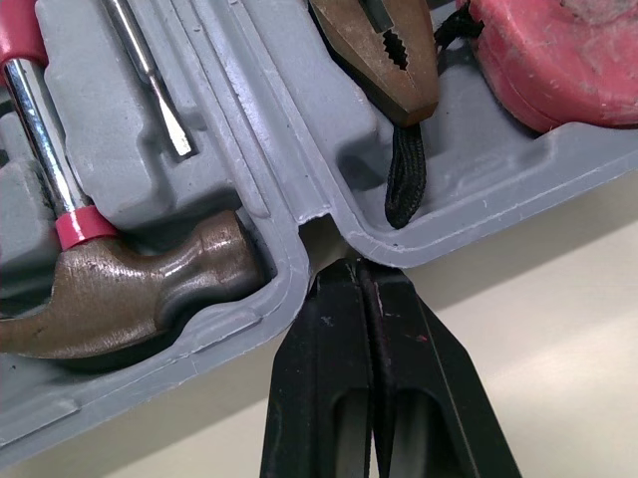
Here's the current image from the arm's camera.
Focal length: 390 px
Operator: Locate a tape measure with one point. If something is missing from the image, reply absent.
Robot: (558, 50)
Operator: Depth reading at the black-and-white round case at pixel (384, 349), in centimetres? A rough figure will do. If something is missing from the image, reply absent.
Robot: absent
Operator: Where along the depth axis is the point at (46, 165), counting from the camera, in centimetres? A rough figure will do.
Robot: about 10 cm
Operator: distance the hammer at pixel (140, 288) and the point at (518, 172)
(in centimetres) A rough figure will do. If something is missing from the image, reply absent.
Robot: about 9 cm
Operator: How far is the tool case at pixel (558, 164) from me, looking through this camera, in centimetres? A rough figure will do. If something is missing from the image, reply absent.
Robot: about 8 cm
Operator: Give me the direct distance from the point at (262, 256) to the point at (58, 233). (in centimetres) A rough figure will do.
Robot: about 5 cm
